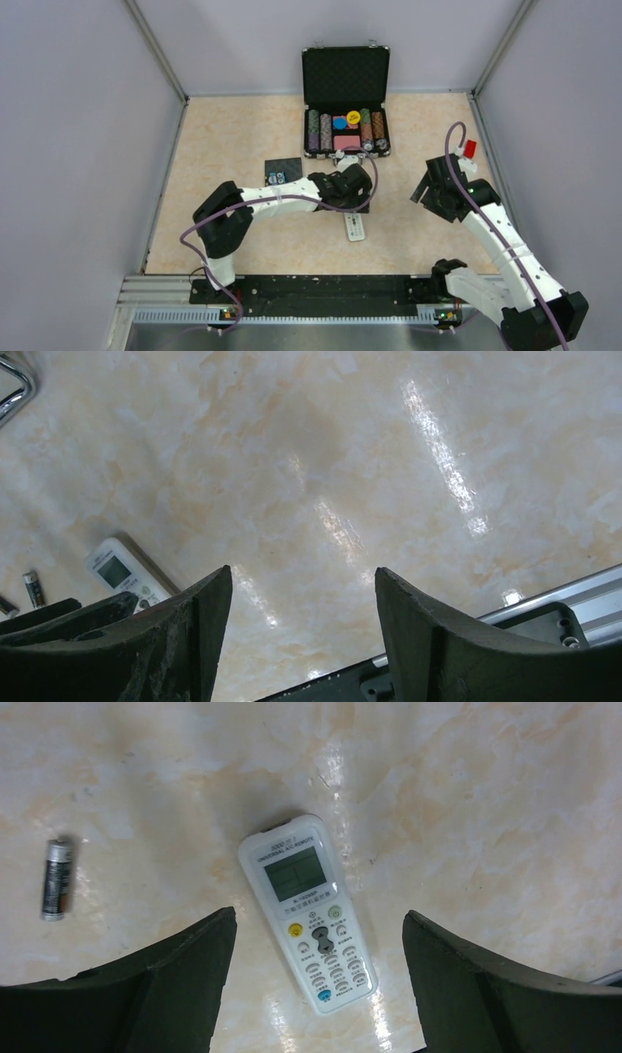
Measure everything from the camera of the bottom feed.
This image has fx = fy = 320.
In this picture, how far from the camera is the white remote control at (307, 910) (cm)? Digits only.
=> 18.4
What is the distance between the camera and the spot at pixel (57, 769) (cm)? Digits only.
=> 15.0
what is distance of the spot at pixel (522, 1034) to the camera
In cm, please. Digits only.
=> 6.0
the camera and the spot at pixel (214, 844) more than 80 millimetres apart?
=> Yep
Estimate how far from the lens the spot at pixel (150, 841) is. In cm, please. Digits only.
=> 17.1
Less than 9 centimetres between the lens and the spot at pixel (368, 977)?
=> Nope
